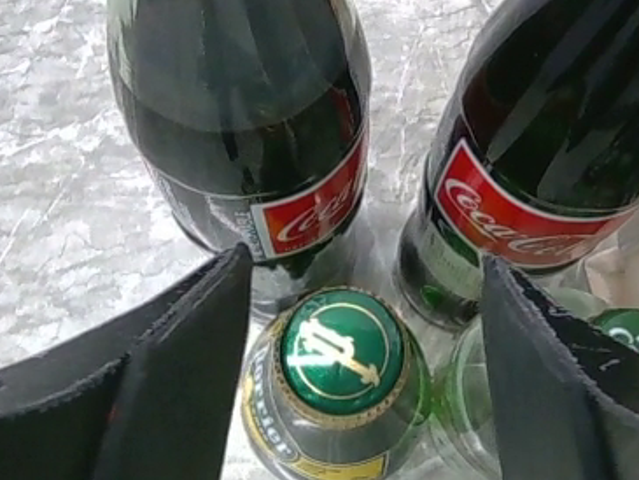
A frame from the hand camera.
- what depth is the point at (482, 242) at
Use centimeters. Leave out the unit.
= 20.1
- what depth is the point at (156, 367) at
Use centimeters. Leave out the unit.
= 9.3
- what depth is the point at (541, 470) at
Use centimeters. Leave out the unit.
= 9.3
